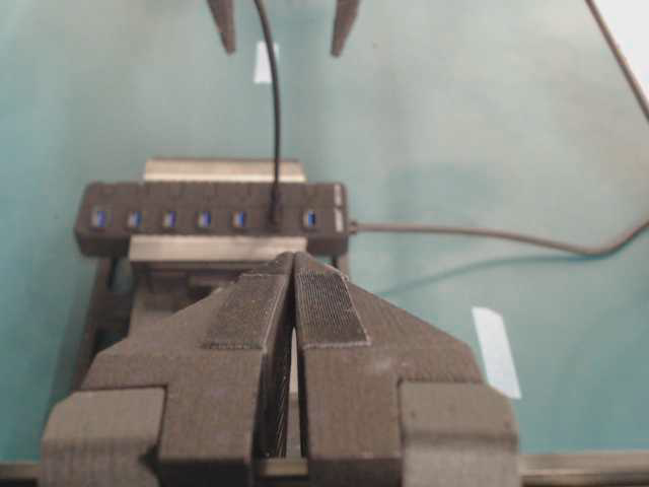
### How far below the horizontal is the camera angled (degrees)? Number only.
52

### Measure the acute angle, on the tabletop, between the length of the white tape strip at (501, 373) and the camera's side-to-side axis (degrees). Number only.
86

